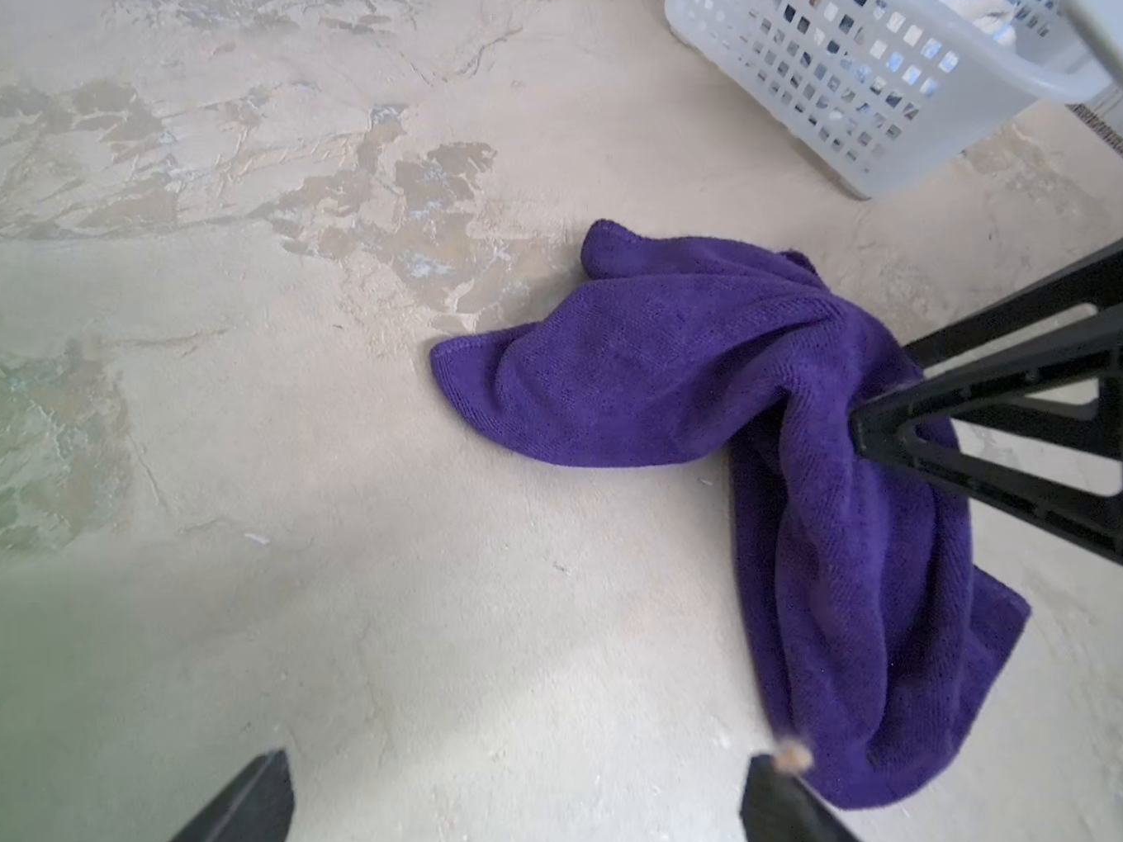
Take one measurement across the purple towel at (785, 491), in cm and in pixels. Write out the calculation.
Actual span ≈ 21.7 cm
Edge pixels: (588, 282), (983, 700)
Span in pixels = √((983 - 588)² + (700 - 282)²) = 575 px
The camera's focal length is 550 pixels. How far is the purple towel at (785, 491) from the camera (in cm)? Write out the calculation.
Distance = focal length × actual span / span in pixels = 550 × 21.7 / 575 = 20.8 cm
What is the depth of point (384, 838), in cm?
18.0
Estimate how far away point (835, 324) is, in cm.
19.1
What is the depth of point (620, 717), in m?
0.206
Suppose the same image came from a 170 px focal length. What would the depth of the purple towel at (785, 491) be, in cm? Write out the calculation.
Distance = focal length × actual span / span in pixels = 170 × 21.7 / 575 = 6.4 cm
